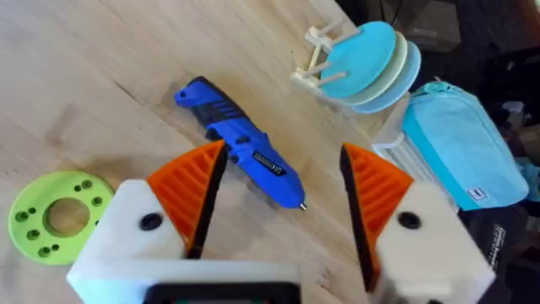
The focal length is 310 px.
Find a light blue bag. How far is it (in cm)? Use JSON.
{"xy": [449, 127], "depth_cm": 42.7}
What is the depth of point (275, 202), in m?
0.420
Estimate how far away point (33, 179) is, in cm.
30.2
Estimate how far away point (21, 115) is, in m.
0.300
